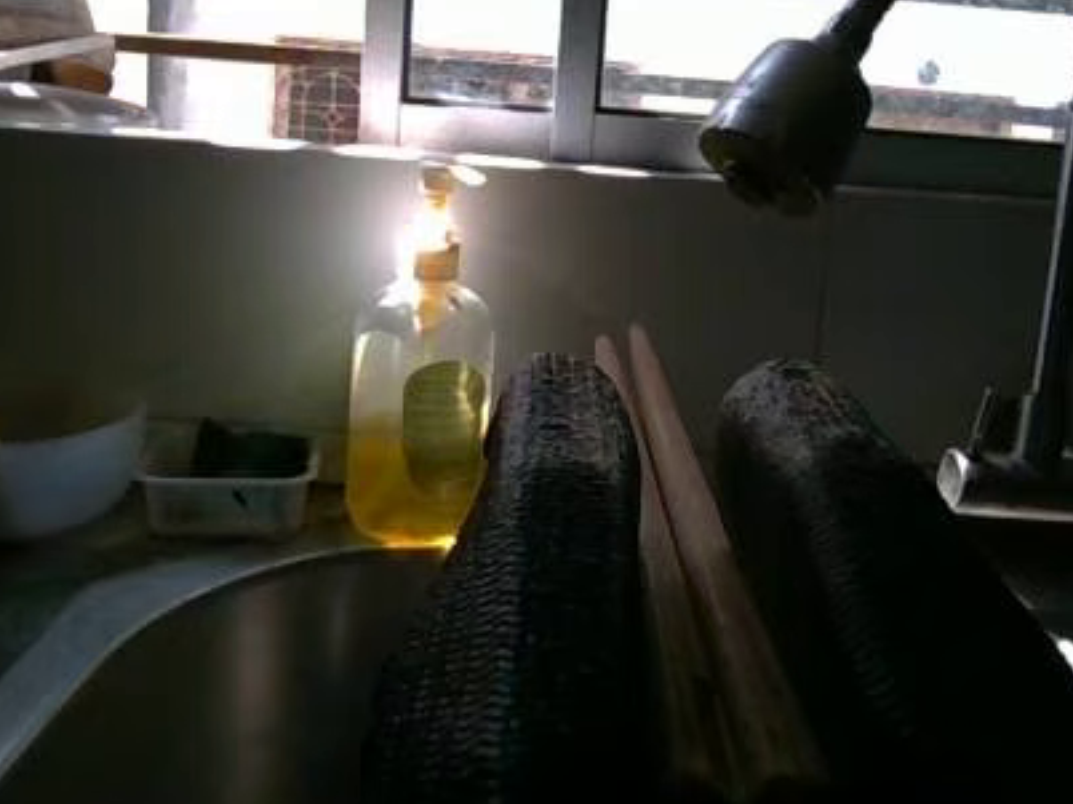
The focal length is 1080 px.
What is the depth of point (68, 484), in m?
0.499
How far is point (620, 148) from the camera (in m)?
0.652
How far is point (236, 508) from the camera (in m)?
0.525
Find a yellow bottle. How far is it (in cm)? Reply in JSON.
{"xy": [423, 337], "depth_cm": 53.5}
